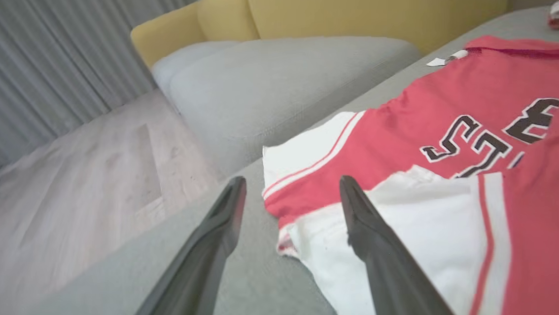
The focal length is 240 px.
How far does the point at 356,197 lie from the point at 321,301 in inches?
3.66

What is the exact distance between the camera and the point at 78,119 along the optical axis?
112.78 inches

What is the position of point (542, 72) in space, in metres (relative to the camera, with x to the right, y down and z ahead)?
(0.284, -0.093, 0.234)

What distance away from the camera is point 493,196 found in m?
0.14

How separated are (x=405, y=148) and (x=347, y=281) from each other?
0.13m

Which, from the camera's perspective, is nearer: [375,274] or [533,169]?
[375,274]

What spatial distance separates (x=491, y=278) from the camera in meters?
0.11

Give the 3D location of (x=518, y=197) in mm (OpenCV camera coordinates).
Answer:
(147, 24, 135)

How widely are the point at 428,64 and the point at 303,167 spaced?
0.29 metres

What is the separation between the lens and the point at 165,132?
1.68 metres

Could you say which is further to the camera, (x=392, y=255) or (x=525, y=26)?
(x=525, y=26)

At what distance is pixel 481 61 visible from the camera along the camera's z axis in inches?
11.45

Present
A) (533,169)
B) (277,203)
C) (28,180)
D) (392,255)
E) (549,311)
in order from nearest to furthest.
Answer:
(392,255)
(549,311)
(533,169)
(277,203)
(28,180)

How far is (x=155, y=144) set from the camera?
1.55 meters

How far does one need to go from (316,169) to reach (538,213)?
0.528ft

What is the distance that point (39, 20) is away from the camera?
241.2 centimetres

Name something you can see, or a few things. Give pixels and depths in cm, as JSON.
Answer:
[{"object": "white sleeve", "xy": [420, 224], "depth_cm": 14.9}]

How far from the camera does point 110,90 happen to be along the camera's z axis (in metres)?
2.93
